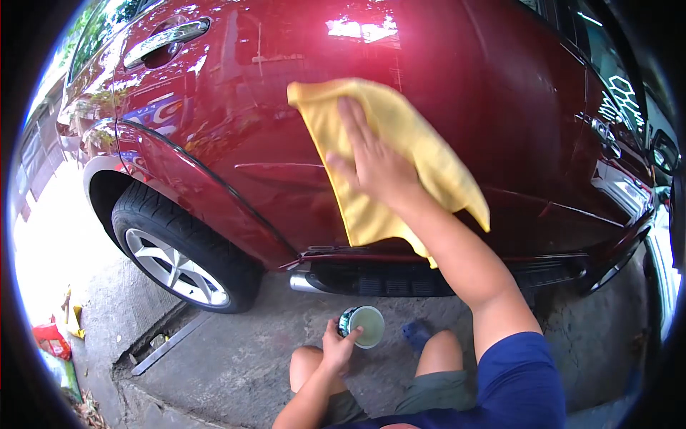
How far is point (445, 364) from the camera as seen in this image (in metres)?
0.483

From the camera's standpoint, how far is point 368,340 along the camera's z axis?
50.4 centimetres

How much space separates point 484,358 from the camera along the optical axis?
20.3 centimetres

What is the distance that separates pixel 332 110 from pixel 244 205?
0.278 m

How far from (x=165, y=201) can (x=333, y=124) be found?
0.553 meters

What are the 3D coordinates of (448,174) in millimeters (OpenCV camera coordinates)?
(133, -60, 275)

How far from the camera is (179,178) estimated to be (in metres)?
0.580

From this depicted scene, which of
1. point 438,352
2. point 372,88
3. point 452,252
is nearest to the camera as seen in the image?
point 372,88

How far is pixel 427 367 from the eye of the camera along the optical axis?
49.7 centimetres

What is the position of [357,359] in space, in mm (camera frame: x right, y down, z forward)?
(33, 666, 888)

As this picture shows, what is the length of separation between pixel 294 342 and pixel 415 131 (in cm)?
103.2

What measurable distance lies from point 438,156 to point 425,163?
21 millimetres

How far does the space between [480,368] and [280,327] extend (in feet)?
3.182

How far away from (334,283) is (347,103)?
1.992 feet

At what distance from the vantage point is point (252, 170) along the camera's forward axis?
40.0 centimetres

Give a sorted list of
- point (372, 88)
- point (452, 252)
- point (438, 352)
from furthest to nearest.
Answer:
point (438, 352)
point (452, 252)
point (372, 88)

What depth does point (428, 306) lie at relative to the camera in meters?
1.095

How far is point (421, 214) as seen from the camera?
1.035 feet

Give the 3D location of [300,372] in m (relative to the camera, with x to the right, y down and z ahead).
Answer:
(-0.128, 0.396, 0.456)

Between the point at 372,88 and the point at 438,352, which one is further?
the point at 438,352

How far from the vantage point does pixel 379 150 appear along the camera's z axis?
0.309 metres

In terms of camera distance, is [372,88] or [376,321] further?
[376,321]
